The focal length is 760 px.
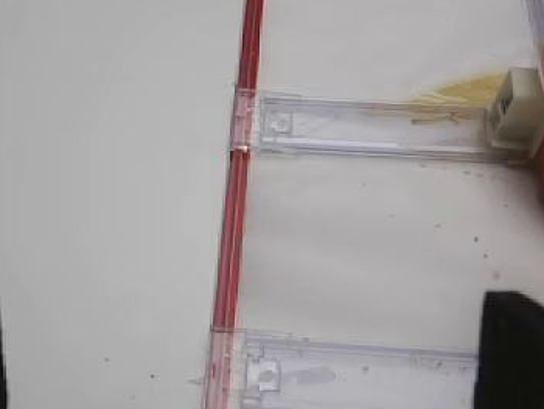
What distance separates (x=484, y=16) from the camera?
440 millimetres

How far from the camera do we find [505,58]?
16.63 inches

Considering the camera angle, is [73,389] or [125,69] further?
[125,69]

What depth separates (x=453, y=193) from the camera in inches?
14.79

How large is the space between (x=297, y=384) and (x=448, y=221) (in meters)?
0.109

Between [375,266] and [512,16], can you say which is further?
[512,16]

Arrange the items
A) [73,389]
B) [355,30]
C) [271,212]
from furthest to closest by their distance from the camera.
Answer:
[355,30] → [271,212] → [73,389]

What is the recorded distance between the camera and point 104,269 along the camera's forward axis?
0.344 meters

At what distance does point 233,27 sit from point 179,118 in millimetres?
72

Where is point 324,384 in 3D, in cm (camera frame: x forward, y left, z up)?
(32.3, -2.2, -7.5)

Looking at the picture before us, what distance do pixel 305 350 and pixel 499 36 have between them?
0.219 meters

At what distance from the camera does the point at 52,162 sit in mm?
373

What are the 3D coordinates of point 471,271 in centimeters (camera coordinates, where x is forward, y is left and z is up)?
(35.4, -9.1, -3.0)

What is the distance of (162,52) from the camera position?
1.354 ft

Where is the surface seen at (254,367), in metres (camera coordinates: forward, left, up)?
(0.324, 0.008, -0.069)

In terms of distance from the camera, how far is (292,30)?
1.404 ft

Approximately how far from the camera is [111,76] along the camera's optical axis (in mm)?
403

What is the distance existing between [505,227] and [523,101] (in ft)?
0.195

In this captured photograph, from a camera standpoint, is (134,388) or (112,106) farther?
(112,106)

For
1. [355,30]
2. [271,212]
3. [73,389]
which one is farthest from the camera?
[355,30]

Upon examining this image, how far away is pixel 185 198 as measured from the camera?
365mm

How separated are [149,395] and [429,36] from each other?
249 millimetres
